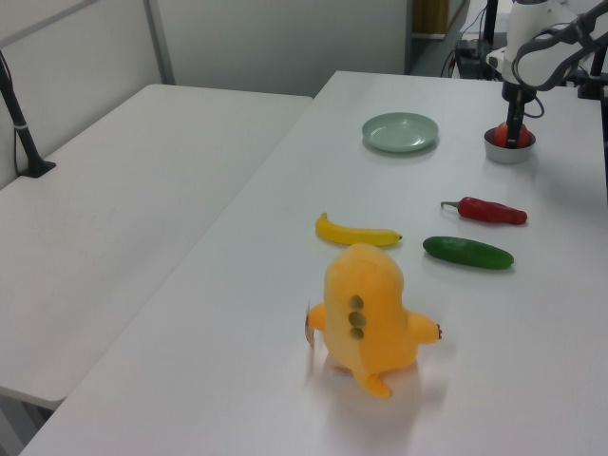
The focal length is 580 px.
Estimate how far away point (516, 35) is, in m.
1.18
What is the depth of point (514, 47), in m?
1.20
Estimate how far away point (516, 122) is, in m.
1.29
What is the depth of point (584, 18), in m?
1.00
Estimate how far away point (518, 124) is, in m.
1.29
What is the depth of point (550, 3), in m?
1.13
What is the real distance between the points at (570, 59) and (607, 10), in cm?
10.2
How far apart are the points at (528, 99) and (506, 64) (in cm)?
10.1
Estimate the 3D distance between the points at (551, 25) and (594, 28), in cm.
16.1
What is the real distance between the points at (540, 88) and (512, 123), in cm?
17.7
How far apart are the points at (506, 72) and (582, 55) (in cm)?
23.1
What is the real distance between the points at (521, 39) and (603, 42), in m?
0.21
